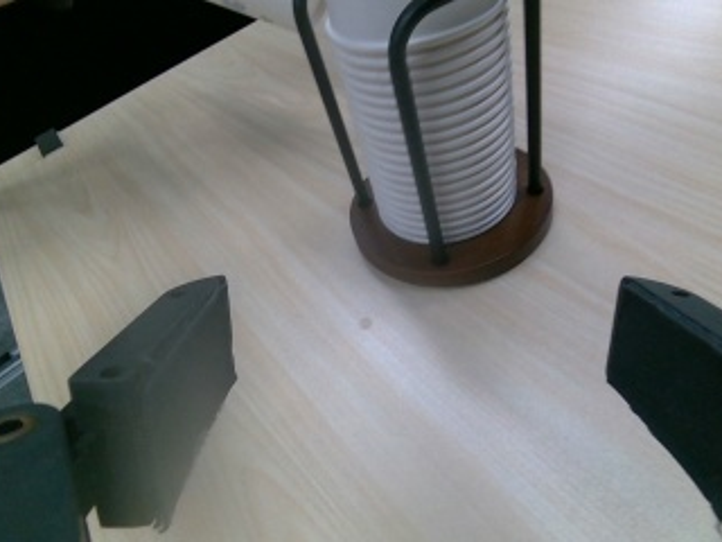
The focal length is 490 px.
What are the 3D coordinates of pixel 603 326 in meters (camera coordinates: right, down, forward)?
(0.101, 0.023, 0.201)

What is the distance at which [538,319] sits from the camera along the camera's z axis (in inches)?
8.33

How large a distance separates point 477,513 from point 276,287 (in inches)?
5.86

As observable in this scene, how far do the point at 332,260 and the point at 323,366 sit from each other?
6.5cm

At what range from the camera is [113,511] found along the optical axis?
69 millimetres

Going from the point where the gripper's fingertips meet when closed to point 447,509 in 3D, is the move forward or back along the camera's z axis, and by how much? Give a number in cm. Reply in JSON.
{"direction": "forward", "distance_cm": 6.1}

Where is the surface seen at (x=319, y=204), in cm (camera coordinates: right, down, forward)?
(-2.5, -4.1, 30.1)

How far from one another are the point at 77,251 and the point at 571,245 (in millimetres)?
310

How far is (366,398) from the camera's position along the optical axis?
0.209m

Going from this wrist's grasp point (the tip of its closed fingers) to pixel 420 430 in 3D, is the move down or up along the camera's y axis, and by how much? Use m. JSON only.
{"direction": "down", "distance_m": 0.057}

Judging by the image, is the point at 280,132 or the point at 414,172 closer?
the point at 414,172

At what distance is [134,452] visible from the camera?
6.6 cm

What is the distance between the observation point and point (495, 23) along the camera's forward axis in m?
0.175

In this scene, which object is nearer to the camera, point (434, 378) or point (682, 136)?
point (434, 378)

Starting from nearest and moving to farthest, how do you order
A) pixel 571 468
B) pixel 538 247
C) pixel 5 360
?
pixel 571 468 < pixel 538 247 < pixel 5 360

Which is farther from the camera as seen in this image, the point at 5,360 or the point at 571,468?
the point at 5,360

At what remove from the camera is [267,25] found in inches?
20.35

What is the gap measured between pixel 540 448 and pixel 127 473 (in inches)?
5.96

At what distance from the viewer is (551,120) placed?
0.972 feet

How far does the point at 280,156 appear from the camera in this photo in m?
0.348

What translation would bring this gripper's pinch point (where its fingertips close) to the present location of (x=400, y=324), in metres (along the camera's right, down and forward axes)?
(0.006, 0.018, 0.117)

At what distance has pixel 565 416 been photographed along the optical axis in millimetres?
182

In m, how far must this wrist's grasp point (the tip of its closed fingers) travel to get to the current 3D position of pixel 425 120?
0.102

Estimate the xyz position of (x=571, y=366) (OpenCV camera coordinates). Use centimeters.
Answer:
(8.5, 3.8, 19.4)

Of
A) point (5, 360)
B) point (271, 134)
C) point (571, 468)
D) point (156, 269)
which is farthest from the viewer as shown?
point (5, 360)

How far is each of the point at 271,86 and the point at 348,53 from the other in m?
0.262

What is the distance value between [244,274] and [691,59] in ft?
1.000
